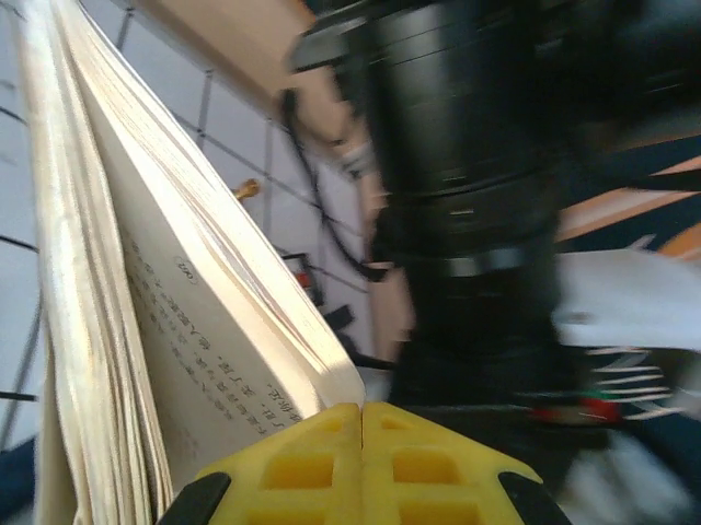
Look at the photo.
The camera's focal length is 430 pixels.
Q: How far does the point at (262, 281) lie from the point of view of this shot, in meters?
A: 0.120
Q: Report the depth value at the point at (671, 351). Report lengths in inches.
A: 5.1
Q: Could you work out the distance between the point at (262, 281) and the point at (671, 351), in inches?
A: 4.9
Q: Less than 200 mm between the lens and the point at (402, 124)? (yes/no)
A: Yes
